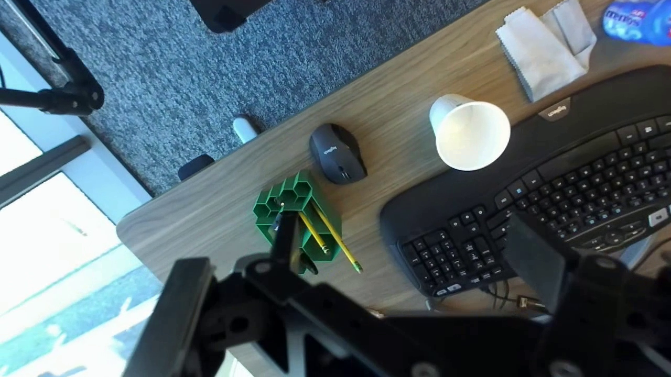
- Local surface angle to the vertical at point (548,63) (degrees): 81
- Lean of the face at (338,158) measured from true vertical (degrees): 85
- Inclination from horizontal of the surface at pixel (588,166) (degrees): 4
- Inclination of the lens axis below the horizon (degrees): 65
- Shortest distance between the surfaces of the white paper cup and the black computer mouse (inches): 4
